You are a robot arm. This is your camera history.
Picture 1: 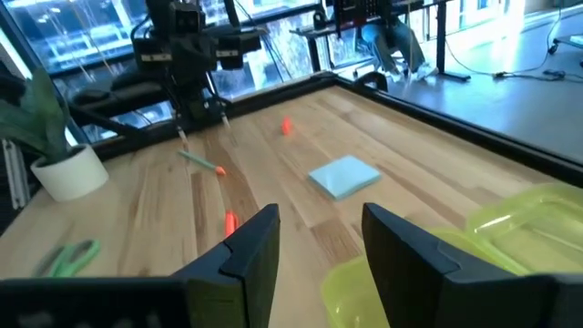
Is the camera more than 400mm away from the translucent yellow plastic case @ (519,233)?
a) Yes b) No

b)

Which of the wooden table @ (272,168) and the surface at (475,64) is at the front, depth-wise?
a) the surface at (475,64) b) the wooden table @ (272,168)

b)

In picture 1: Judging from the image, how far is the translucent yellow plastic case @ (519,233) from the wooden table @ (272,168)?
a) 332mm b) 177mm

a)

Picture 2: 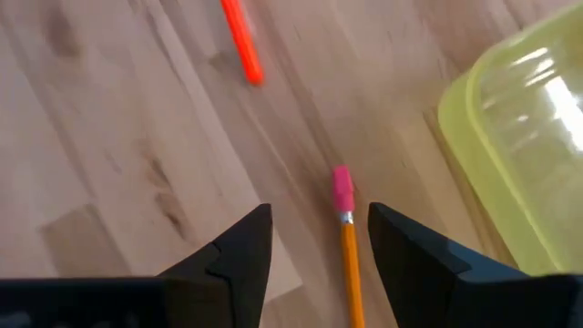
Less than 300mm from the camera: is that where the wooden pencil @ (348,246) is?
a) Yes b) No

a)

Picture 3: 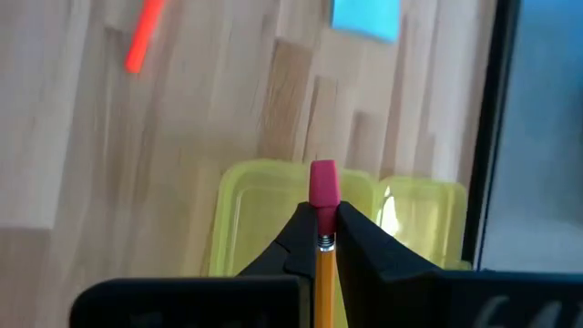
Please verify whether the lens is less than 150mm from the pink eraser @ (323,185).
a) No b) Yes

b)

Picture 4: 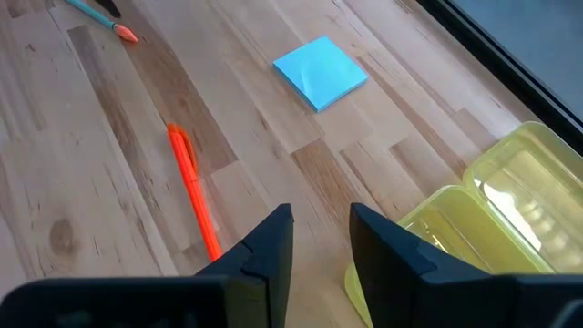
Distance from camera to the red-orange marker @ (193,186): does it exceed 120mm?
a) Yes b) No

a)

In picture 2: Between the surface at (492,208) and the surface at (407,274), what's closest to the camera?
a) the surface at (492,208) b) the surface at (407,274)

b)

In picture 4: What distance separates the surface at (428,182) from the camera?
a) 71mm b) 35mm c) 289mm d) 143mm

c)

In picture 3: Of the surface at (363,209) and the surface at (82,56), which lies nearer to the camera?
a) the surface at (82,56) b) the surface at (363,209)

a)

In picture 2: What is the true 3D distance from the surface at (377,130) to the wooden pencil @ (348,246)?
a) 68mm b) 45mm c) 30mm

a)

